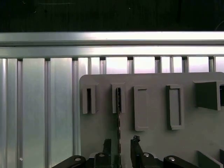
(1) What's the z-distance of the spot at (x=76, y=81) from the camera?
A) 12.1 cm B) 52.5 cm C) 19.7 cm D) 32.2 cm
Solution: C
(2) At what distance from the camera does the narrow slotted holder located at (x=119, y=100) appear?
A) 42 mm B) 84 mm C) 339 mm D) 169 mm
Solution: D
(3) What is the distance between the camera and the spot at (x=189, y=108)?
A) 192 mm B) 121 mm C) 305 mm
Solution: A
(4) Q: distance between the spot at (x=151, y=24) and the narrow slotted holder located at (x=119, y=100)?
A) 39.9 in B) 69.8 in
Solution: A
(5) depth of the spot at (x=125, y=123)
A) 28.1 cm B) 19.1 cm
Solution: B
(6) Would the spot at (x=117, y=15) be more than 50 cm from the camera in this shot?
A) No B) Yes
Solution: B
